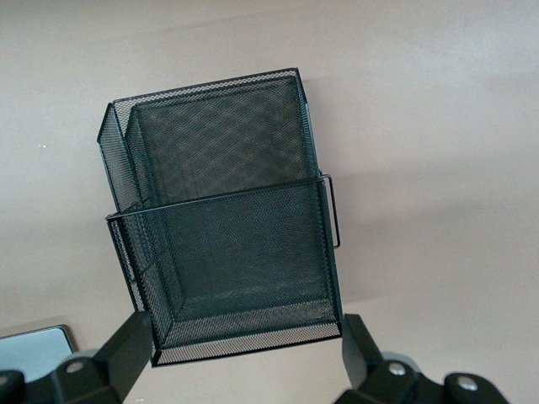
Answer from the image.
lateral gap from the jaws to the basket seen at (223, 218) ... left: 6.2 cm
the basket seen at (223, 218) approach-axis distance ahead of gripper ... 35.7 cm
